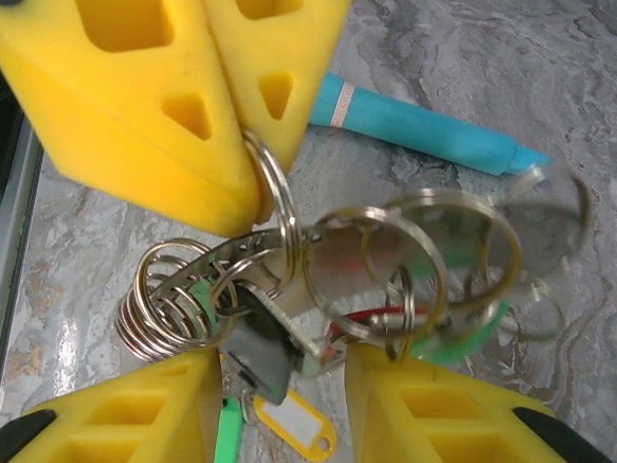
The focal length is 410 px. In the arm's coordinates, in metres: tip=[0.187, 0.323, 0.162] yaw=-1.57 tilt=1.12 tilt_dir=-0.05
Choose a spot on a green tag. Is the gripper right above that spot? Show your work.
Green tag: at (228, 431)
Spot straight below the gripper: (284, 365)
Offset right in the picture ~ -0.013 m
Offset up in the picture ~ 0.010 m, after correcting for the viewing angle (in raw pixels, the point is below the landing spot)
Picture right, in the arm's axes = (cos(yaw), sin(yaw)) = (cos(-1.57), sin(-1.57)) = (0.001, -1.000)
Picture up, in the arm's axes = (-sin(yaw), cos(yaw)) = (1.000, 0.001)
Move = offset right * picture right + offset up * picture up = -0.013 * (0.001, -1.000) + 0.010 * (1.000, 0.001) = (0.010, 0.013) m
Target = tip + move = (0.187, 0.323) + (0.010, 0.013) = (0.197, 0.336) m
Distance to move = sqrt(0.010**2 + 0.013**2) = 0.016 m
Lined up (within 0.02 m)? 0.016 < 0.02, so yes
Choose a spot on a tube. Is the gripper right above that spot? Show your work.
Tube: at (416, 129)
Spot straight below the gripper: (284, 365)
Offset right in the picture ~ 0.119 m
Offset up in the picture ~ 0.217 m
Picture right, in the arm's axes = (cos(yaw), sin(yaw)) = (cos(-1.57), sin(-1.57)) = (0.001, -1.000)
Picture up, in the arm's axes = (-sin(yaw), cos(yaw)) = (1.000, 0.001)
Move = offset right * picture right + offset up * picture up = 0.119 * (0.001, -1.000) + 0.217 * (1.000, 0.001) = (0.217, -0.119) m
Target = tip + move = (0.187, 0.323) + (0.217, -0.119) = (0.404, 0.204) m
Distance to move = sqrt(0.217**2 + (-0.119)**2) = 0.247 m
Lined up (within 0.02 m)? 0.247 >= 0.02, so no
